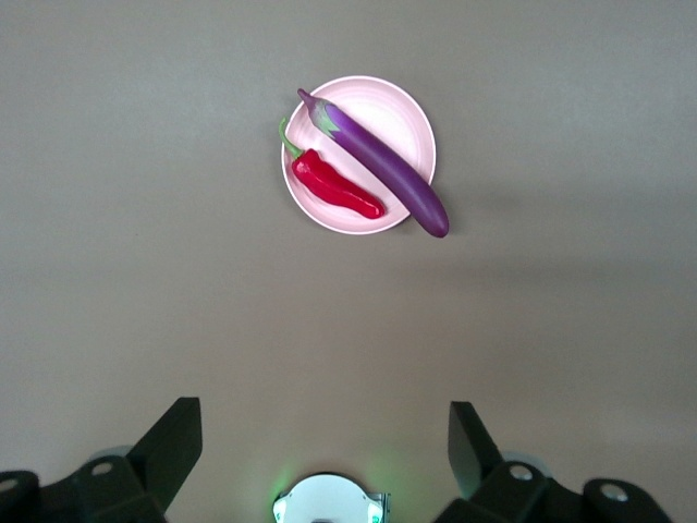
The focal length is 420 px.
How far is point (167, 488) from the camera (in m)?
0.12
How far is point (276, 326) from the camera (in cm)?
64.6
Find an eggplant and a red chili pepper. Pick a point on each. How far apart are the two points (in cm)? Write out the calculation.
Eggplant: at (359, 142), depth: about 51.3 cm
Red chili pepper: at (313, 171), depth: about 53.4 cm
Offset in the image plane: about 6.7 cm
Depth offset = 53.4 - 51.3 = 2.1 cm
Distance = sqrt(offset in the image plane^2 + depth offset^2) = sqrt(6.7^2 + 2.1^2) = 7.0 cm
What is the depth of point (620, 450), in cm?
69.0
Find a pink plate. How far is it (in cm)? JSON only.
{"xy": [378, 104], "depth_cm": 54.2}
